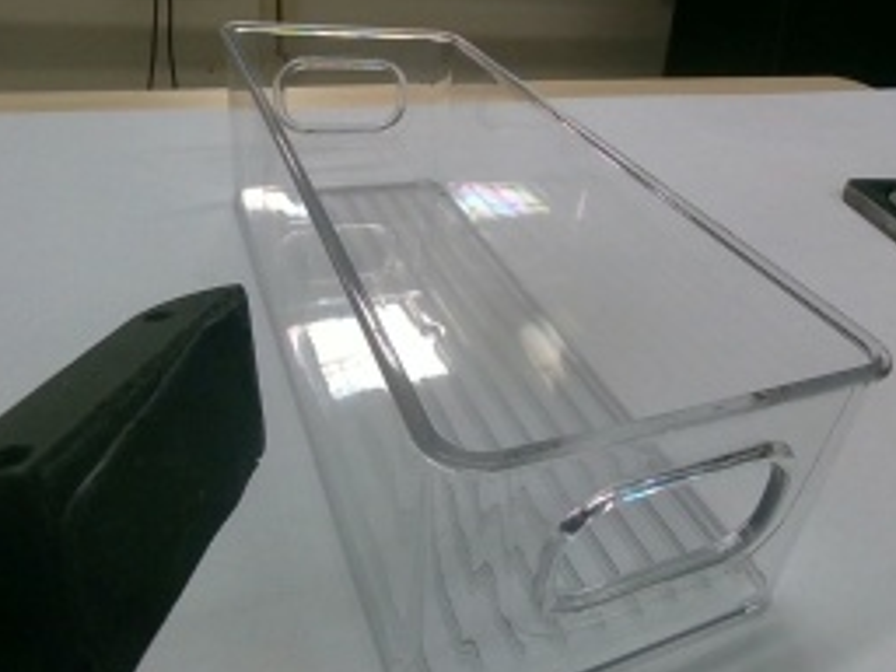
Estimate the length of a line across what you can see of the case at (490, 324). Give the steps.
True size: about 13.4 cm
Edge pixels: (291, 391), (739, 241)
Size in the image = sqrt((739 - 291)^2 + (391 - 241)^2) = 472 px
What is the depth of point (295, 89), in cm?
34.2
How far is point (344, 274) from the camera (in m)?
0.144
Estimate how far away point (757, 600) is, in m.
0.184
